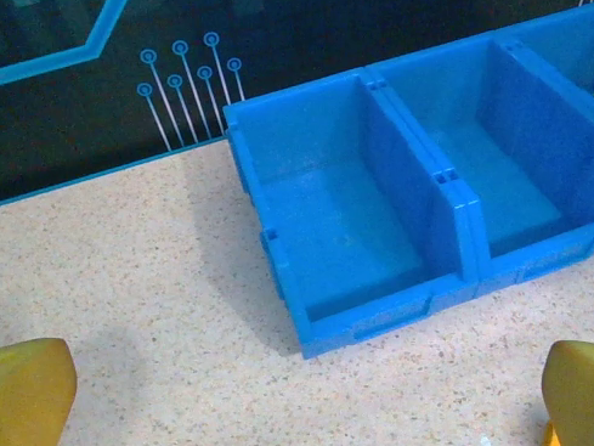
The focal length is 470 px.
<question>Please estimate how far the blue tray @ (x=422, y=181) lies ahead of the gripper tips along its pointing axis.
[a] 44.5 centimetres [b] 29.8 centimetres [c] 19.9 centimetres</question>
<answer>b</answer>
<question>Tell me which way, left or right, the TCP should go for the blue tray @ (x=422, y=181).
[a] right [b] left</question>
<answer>a</answer>
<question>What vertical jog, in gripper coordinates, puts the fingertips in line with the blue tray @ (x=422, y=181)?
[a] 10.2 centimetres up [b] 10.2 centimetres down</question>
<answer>b</answer>
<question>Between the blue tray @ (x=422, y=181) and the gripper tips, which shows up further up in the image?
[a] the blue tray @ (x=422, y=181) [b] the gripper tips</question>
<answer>a</answer>
